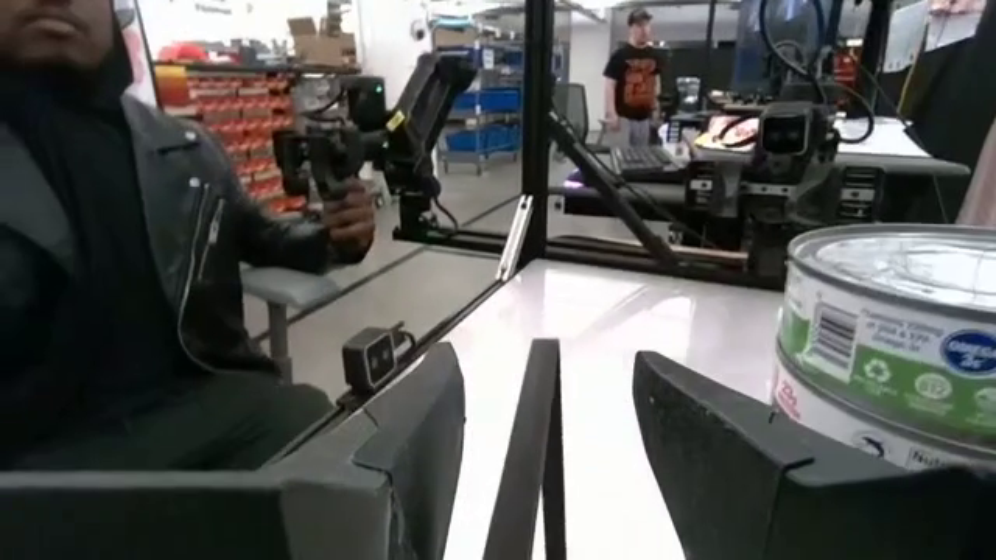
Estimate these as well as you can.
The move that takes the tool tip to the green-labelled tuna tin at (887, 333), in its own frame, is 8.2 cm right, 0.2 cm up and 1.3 cm forward.
